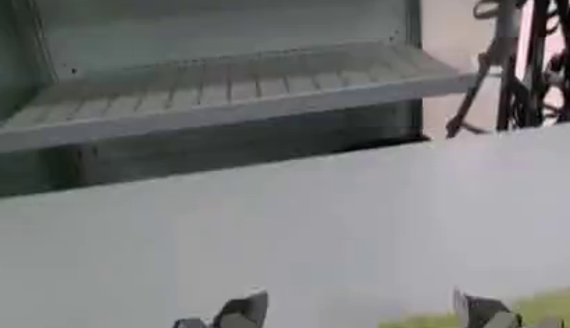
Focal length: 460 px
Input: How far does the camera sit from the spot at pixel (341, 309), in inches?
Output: 9.9 inches.
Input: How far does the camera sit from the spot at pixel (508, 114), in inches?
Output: 45.6 inches.
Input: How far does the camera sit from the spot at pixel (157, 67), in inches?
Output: 46.4 inches.
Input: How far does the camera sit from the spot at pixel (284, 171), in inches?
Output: 16.8 inches.
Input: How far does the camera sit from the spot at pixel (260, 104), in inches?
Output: 34.6 inches.
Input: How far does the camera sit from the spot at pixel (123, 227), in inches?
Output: 14.3 inches.
